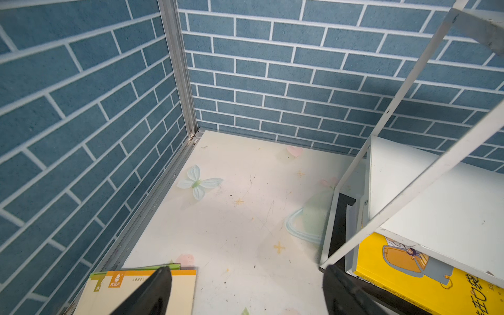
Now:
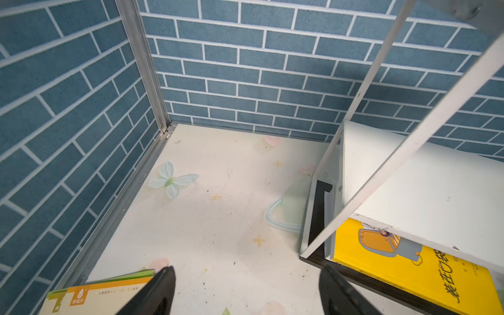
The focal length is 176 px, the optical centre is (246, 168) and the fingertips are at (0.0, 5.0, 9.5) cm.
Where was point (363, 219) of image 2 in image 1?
[389, 234]
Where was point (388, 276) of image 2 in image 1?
[414, 296]
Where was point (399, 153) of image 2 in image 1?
[430, 172]
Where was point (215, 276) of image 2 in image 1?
[235, 276]
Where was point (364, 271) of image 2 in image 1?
[388, 288]
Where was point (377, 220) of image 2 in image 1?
[404, 236]
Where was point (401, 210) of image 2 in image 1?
[430, 229]
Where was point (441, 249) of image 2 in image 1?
[473, 273]
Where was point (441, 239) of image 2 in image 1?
[474, 263]
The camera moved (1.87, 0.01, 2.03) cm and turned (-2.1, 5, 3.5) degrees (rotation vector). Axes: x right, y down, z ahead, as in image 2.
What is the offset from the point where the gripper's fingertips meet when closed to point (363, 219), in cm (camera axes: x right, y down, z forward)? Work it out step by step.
In image 1: (389, 234)
Lens distortion: small
Without the rotation = (389, 234) rotated by (2.1, -5, -3.5) degrees = (367, 215)
Parallax in x = 367 − 363 = 4 px, too small to triangulate
Estimated depth ≈ 21.0 cm
Right of the camera ≈ 14.0 cm
Down from the camera ≈ 5.7 cm
Offset = (right, down, depth) − fingertips = (14.0, 5.7, 21.0) − (0.0, 5.0, 9.5) = (14.0, 0.7, 11.5) cm
Between the fingers? no
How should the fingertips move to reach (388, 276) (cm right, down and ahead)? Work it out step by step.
In image 1: (414, 296)
Lens distortion: small
Without the rotation = (414, 296) rotated by (2.1, -5, -3.5) degrees = (390, 269)
Parallax in y = 269 − 276 = -7 px, too small to triangulate
Estimated depth ≈ 24.8 cm
Right of the camera ≈ 20.1 cm
Down from the camera ≈ 14.2 cm
Offset = (right, down, depth) − fingertips = (20.1, 14.2, 24.8) − (0.0, 5.0, 9.5) = (20.1, 9.2, 15.3) cm
Between the fingers? no
